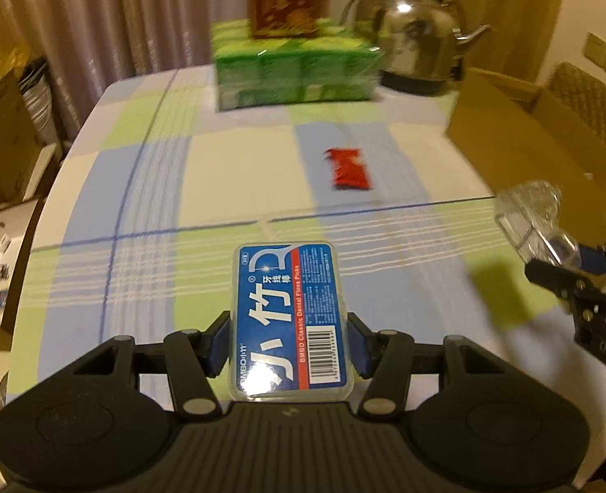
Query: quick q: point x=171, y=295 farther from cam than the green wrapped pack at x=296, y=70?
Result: nope
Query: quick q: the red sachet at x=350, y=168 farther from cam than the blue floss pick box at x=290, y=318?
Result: yep
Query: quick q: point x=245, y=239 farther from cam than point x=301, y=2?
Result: nope
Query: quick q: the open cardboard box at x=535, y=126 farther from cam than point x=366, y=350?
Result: yep
